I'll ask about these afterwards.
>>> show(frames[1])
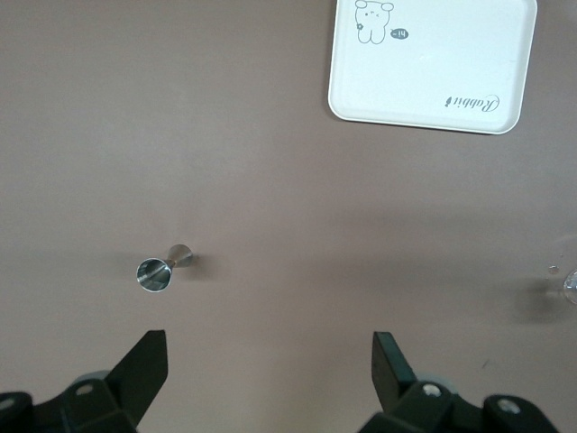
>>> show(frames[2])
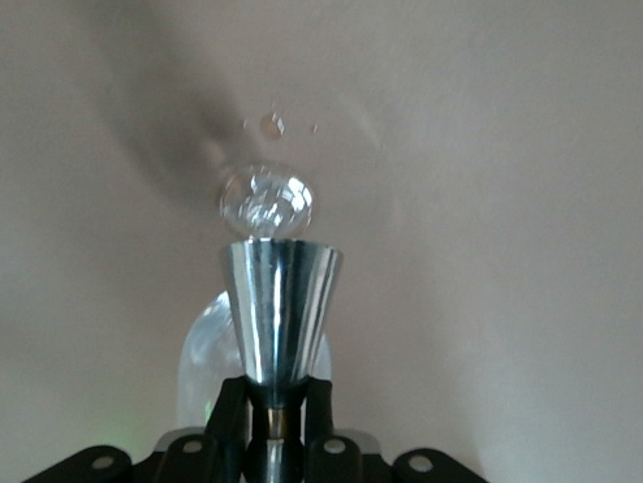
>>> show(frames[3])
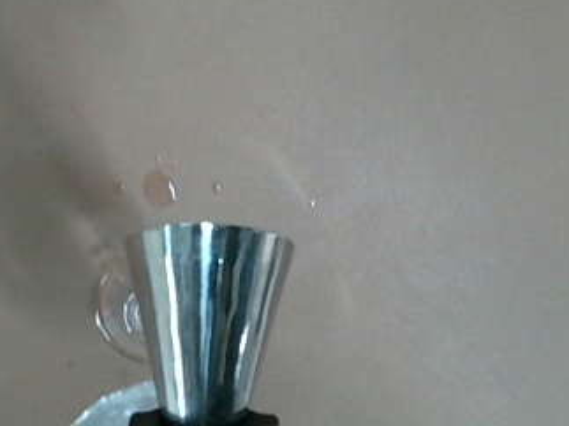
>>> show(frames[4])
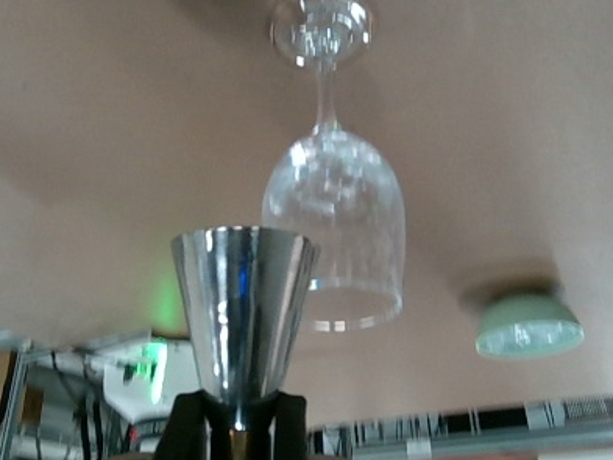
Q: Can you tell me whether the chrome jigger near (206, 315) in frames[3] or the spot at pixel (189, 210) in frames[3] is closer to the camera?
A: Closer: the chrome jigger near (206, 315) in frames[3]
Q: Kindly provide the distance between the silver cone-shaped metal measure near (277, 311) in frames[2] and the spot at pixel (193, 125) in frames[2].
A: Around 0.215 m, point to point.
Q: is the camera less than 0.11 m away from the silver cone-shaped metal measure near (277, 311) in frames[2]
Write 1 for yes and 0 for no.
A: 0
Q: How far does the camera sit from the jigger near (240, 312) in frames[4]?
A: Estimated at 0.144 m.
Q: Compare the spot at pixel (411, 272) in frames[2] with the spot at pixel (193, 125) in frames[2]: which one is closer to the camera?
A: Should be the spot at pixel (193, 125) in frames[2].
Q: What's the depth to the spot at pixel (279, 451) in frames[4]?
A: Looks like 0.132 m.
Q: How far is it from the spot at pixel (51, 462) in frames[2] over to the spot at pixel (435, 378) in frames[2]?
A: Around 0.459 m, point to point.
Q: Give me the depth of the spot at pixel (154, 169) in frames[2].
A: It's about 0.342 m away.
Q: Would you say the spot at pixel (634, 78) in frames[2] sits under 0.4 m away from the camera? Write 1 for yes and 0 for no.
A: 1
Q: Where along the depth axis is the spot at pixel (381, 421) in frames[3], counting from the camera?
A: Around 0.395 m.
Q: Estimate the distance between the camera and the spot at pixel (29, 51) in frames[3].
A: Around 0.295 m.
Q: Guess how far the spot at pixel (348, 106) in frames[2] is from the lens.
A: Close to 0.320 m.
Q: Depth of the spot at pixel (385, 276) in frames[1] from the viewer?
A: It's about 0.594 m away.
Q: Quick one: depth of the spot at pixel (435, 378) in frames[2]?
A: Depth: 0.511 m.
